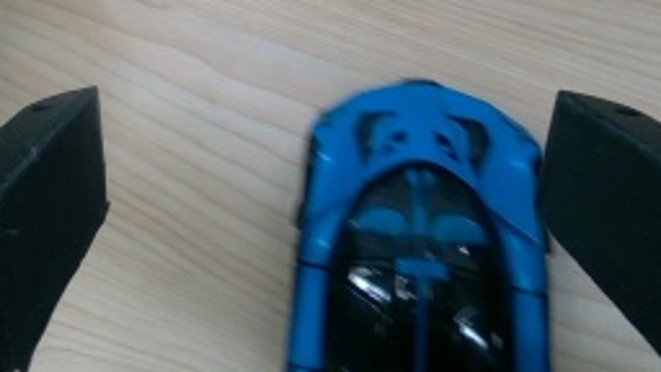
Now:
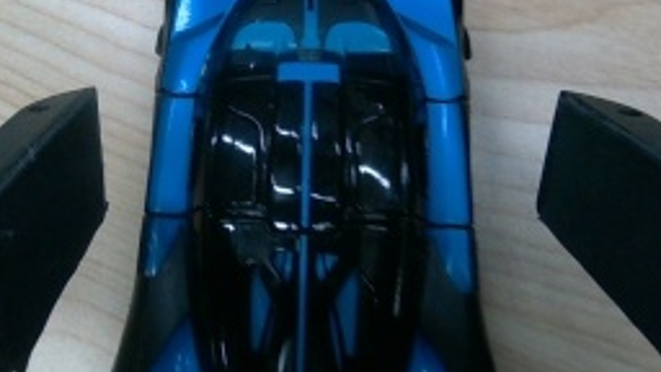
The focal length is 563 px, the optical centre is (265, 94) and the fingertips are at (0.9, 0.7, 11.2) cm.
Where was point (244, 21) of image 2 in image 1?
[364, 206]
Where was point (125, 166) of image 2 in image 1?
[256, 306]
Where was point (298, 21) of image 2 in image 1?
[408, 211]
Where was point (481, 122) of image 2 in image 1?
[567, 334]
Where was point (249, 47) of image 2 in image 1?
[369, 230]
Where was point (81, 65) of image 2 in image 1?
[220, 213]
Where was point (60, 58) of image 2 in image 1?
[203, 204]
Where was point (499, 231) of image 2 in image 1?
out of view
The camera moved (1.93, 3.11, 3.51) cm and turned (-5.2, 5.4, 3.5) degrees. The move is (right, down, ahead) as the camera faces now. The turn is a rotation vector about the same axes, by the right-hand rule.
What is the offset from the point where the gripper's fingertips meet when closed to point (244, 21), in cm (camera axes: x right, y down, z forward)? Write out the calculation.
In image 1: (364, 206)
Lens distortion: small
With the camera's turn undone = (364, 206) rotated by (5.2, -5.4, -3.5) degrees = (314, 148)
Shift in y = 148 − 21 = 127 px
Pixels from centre = 148 − 94 = 54 px
Depth = (focal length × move down − pixels from centre × move ahead) / shift = (563 × 3.11 − 54 × 3.51) / 127 = (1750.93 − 189.54) / 127 = 1561.39 / 127 = 12.3 cm
Right of the camera = (x − centre x) × depth / focal length = (244 − 265) × 12.3 / 563 = -0.5 cm
Down from the camera = (y − centre y) × depth / focal length = (21 − 94) × 12.3 / 563 = -1.6 cm
Offset = (right, down, depth) − fingertips = (-0.5, -1.6, 12.3) − (0.9, 0.7, 11.2) = (-1.4, -2.3, 1.1) cm
Between the fingers? no
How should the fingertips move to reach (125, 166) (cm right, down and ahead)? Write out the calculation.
In image 1: (256, 306)
Lens distortion: small
With the camera's turn undone = (256, 306) rotated by (5.2, -5.4, -3.5) degrees = (215, 252)
Shift in x = 215 − 125 = 90 px
Pixels from centre = 215 − 265 = -50 px
Depth = (focal length × move right − pixels from centre × move ahead) / shift = (563 × 1.93 − (-50) × 3.51) / 90 = (1086.59 − (-175.5)) / 90 = 1262.09 / 90 = 14.0 cm
Right of the camera = (x − centre x) × depth / focal length = (125 − 265) × 14.0 / 563 = -3.5 cm
Down from the camera = (y − centre y) × depth / focal length = (166 − 94) × 14.0 / 563 = 1.8 cm
Offset = (right, down, depth) − fingertips = (-3.5, 1.8, 14.0) − (0.9, 0.7, 11.2) = (-4.4, 1.1, 2.8) cm
Between the fingers? no
